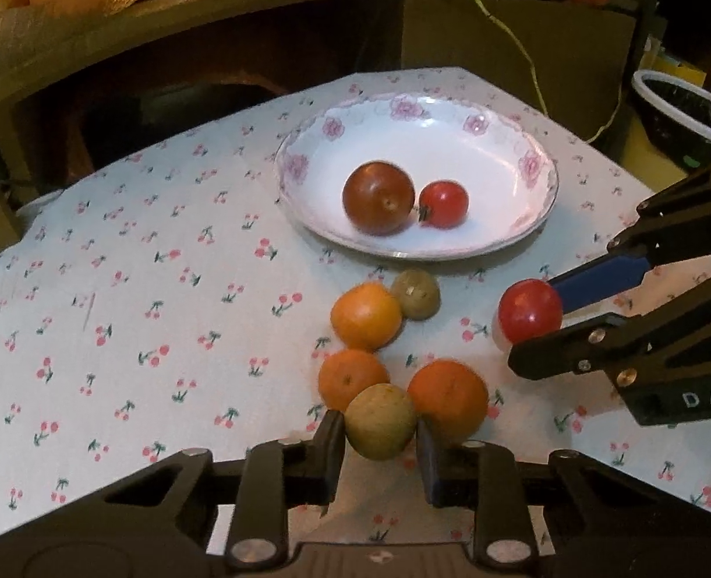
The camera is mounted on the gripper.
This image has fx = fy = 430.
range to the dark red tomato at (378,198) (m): 0.239
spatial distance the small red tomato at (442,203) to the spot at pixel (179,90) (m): 0.308
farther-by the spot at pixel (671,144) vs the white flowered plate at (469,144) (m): 0.174
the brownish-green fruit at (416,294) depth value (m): 0.215
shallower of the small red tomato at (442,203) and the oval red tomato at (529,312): oval red tomato
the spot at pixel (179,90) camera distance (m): 0.383
